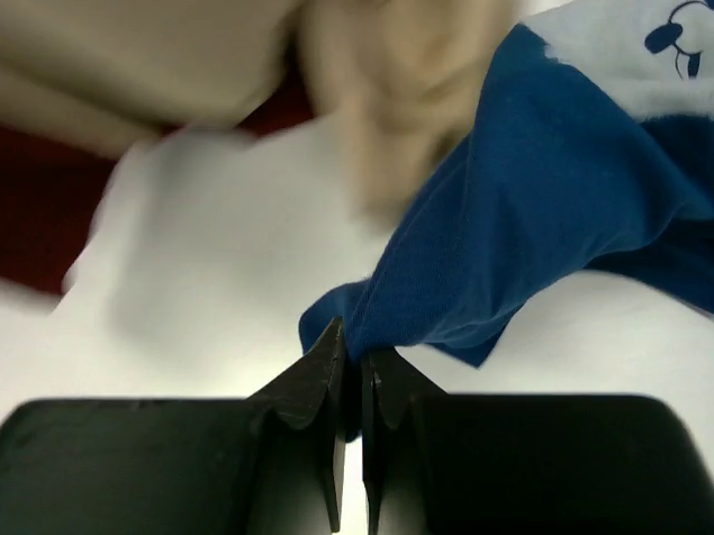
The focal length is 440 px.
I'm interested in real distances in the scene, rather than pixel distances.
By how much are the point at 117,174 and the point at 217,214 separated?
0.079 metres

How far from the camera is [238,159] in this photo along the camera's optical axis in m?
0.280

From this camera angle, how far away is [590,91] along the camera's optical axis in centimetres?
20.2

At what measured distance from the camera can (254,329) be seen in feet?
0.891

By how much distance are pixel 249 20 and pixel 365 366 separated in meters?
0.169

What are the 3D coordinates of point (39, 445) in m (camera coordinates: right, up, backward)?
(-0.023, -0.013, -0.032)

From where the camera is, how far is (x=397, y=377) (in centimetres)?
9.2

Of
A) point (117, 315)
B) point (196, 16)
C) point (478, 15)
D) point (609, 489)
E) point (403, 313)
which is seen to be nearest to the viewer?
point (609, 489)

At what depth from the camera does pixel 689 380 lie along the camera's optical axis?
9.11 inches

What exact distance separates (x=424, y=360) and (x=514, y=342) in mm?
51

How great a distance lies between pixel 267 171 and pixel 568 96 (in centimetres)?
17.1

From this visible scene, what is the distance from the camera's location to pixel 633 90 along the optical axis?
0.206 meters

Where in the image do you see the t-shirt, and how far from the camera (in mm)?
[538, 211], 176 mm

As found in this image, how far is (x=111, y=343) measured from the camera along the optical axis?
0.286 m

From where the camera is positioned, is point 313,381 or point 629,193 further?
point 629,193

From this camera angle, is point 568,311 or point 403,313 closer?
point 403,313

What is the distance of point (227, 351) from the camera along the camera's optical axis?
0.897 feet

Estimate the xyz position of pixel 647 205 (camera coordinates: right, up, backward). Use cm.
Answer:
(13.4, 2.9, -20.3)
